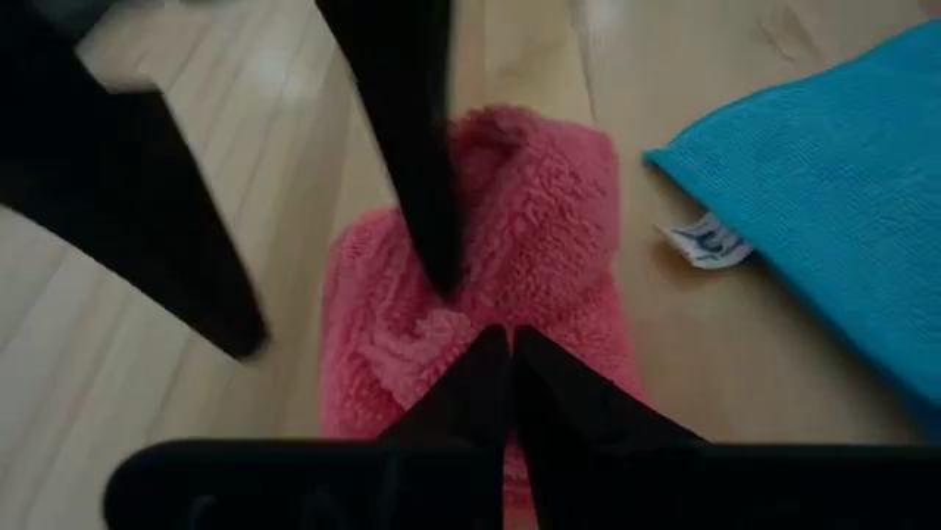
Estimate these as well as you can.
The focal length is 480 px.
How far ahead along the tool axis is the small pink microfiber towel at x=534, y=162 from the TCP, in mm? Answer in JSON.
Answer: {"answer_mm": 28}
